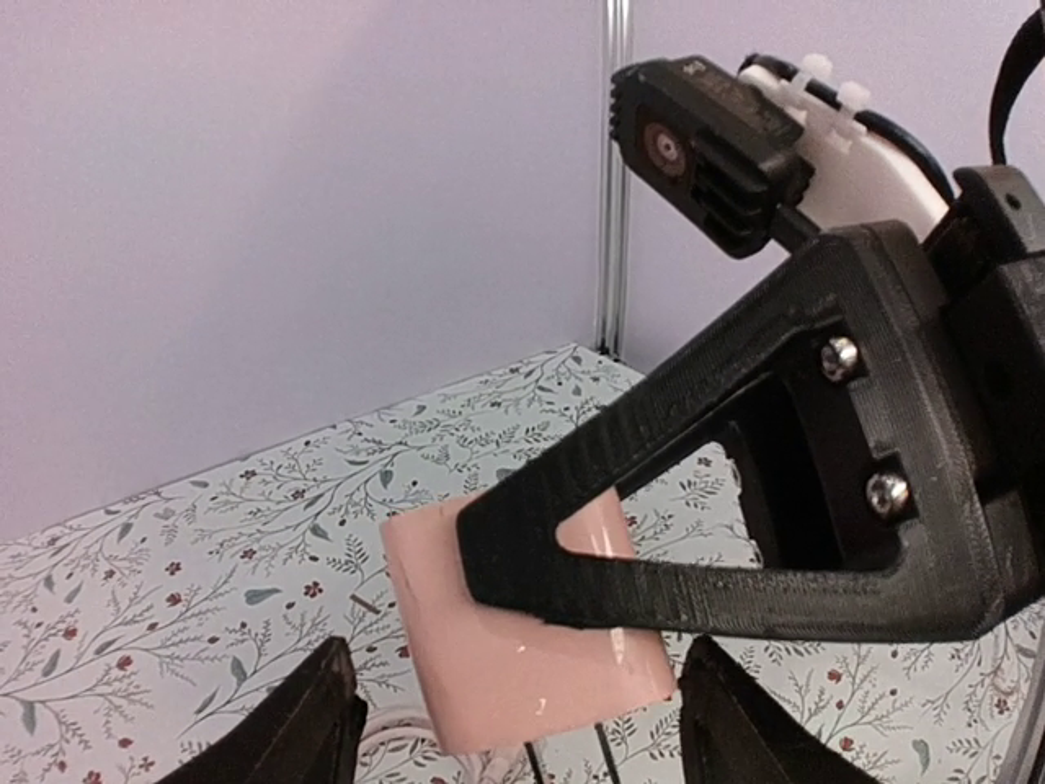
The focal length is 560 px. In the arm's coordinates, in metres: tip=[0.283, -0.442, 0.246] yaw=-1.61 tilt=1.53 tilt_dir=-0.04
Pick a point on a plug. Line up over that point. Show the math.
Plug: at (490, 654)
Where the gripper would land: (519, 672)
Error right in the image ≈ -0.005 m
Error up in the image ≈ -0.006 m, ignoring height (the point only appears above the landing spot because of the viewpoint)
Image right, in the arm's axes = (cos(yaw), sin(yaw)) = (cos(-1.61), sin(-1.61)) = (-0.039, -0.999)
Image up, in the arm's axes = (-sin(yaw), cos(yaw)) = (0.999, -0.039)
Move = error right × image right + error up × image up = -0.005 × (-0.039, -0.999) + (-0.006) × (0.999, -0.039) = (-0.006, 0.005) m
Goal = tip + move = (0.283, -0.442) + (-0.006, 0.005) = (0.277, -0.437) m
Length of the move = √((-0.006)² + 0.005²) = 0.008 m
Lined up already (within 0.02 m)? 0.008 < 0.02, so yes
